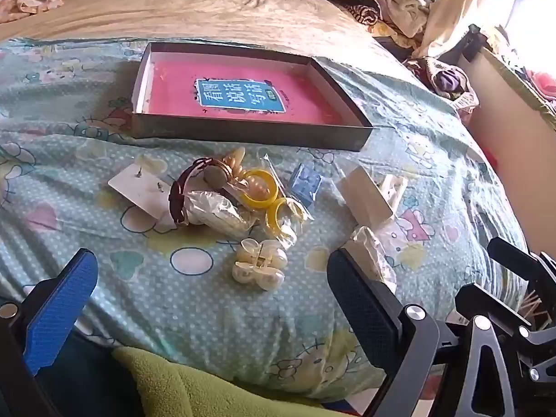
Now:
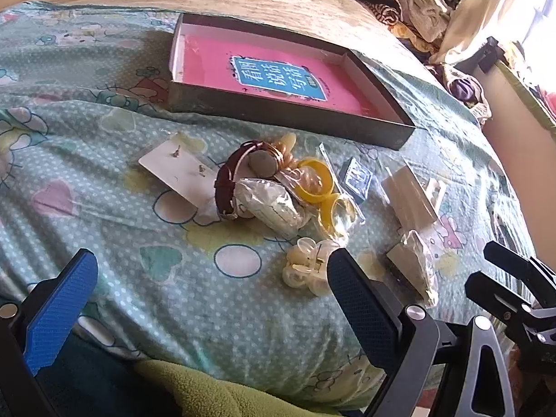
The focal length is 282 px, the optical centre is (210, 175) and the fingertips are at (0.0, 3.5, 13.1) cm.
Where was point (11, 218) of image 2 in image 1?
[8, 235]
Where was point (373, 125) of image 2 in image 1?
[328, 131]
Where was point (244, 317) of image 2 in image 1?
[198, 309]
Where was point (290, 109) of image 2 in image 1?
[243, 126]
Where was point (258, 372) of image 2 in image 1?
[218, 358]
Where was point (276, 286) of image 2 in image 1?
[227, 282]
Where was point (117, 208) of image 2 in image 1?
[91, 222]
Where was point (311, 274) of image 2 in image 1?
[255, 270]
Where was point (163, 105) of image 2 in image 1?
[129, 133]
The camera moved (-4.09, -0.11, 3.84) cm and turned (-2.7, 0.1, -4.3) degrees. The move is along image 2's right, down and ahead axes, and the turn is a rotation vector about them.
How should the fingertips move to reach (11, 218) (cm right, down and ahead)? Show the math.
Same point in image 1: (8, 235)
Lens distortion: too large to triangulate
Depth ≈ 17.4 cm
Right of the camera ≈ -15.2 cm
Down from the camera ≈ 3.3 cm
Offset = (right, down, depth) − fingertips = (-15.2, 3.3, 17.4) − (0.0, 3.5, 13.1) = (-15.2, -0.2, 4.3) cm
Is that point where the fingertips would close? no
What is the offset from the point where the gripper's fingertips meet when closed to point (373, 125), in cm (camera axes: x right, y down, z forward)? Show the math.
Same point in image 1: (328, 131)
Lens distortion: too large to triangulate
Depth ≈ 27.4 cm
Right of the camera ≈ 18.2 cm
Down from the camera ≈ -5.6 cm
Offset = (right, down, depth) − fingertips = (18.2, -5.6, 27.4) − (0.0, 3.5, 13.1) = (18.2, -9.1, 14.3) cm
Is that point where the fingertips would close? no
